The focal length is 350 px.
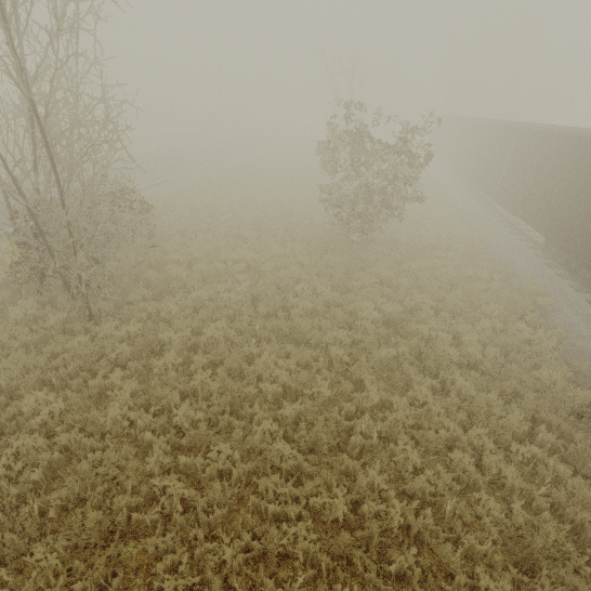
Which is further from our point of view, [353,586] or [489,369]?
[489,369]

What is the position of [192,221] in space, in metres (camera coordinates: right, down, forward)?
(-4.61, -3.32, 15.25)

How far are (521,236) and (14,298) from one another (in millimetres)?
20873

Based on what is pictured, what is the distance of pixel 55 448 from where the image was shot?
5825 mm

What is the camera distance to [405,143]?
12142 mm

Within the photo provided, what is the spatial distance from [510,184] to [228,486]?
18.7 metres

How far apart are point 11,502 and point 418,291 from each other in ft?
37.7

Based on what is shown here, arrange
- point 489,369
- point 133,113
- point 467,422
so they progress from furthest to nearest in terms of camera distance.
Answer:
point 133,113 > point 489,369 > point 467,422

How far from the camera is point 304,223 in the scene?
16.9 m

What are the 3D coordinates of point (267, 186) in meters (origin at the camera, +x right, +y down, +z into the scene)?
(-1.78, -7.01, 21.96)

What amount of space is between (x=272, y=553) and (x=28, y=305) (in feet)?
28.0

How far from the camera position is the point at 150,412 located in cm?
665

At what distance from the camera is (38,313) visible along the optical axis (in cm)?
896

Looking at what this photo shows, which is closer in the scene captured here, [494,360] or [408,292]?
[494,360]

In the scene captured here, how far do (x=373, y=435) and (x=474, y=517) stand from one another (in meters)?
1.93

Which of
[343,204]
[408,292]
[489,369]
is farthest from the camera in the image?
[343,204]

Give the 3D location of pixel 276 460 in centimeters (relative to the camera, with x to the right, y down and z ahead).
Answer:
(-31, 265, 567)

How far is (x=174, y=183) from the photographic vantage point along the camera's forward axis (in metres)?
21.9

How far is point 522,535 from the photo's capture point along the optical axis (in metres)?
5.64

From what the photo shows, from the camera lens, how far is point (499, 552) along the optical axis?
5388 mm

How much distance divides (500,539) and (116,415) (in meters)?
6.61

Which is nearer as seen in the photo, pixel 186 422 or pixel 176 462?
pixel 176 462
